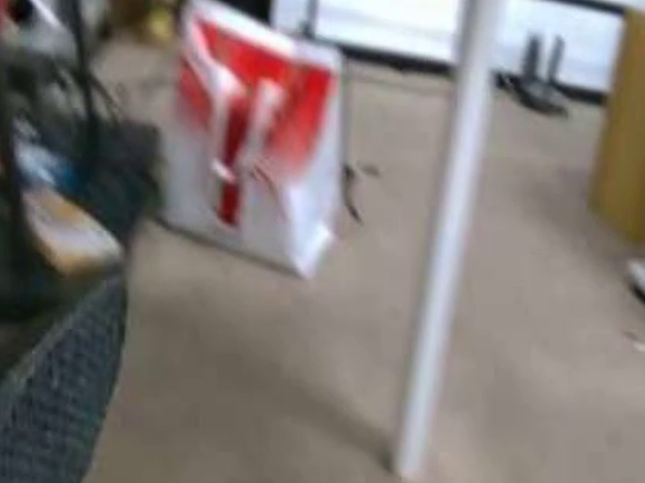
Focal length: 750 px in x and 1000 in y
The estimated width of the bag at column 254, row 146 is 0.3 meters.
